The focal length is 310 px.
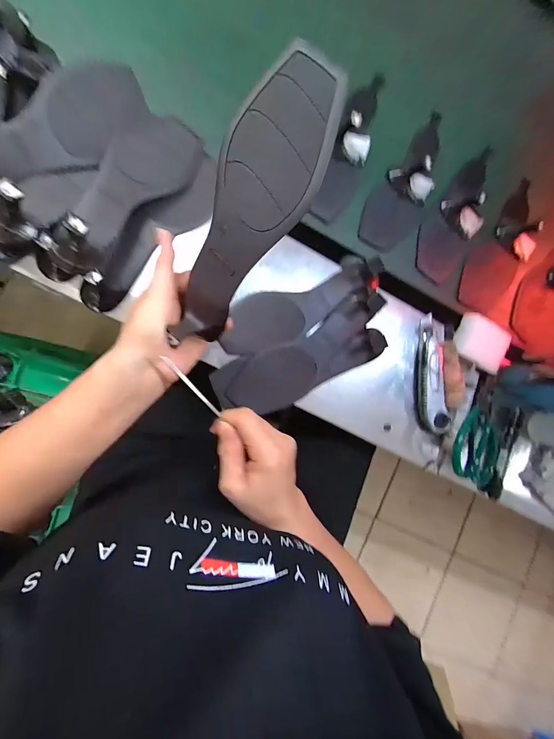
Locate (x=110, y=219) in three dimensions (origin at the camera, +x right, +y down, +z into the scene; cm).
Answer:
(-18.0, -16.2, 33.9)

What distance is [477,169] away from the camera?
0.50 metres

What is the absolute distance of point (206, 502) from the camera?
279 millimetres

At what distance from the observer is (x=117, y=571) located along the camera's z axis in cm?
19.0

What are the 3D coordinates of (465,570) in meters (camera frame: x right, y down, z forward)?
(0.787, 0.840, 1.312)

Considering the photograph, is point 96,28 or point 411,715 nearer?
point 411,715

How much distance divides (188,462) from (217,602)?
0.722ft

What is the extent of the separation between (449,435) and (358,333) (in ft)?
0.62

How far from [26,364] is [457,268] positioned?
2.421ft

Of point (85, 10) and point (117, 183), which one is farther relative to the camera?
point (85, 10)

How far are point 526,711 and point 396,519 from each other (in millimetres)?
903

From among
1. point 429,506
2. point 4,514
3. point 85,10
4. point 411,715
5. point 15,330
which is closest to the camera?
point 411,715

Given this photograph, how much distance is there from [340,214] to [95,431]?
0.42 m

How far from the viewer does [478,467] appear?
0.44 meters

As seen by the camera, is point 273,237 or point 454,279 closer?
point 273,237

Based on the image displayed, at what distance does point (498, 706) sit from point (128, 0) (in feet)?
7.70

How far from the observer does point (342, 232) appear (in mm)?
452

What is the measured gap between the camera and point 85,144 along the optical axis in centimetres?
33.3

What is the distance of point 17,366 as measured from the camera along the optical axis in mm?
548

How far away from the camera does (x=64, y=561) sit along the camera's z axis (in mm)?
189

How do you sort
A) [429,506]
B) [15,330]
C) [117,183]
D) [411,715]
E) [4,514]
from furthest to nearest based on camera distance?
[429,506]
[15,330]
[117,183]
[4,514]
[411,715]

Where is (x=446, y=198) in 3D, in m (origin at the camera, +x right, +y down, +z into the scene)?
(0.269, -0.271, 0.497)

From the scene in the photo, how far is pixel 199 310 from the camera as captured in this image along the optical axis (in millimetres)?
275
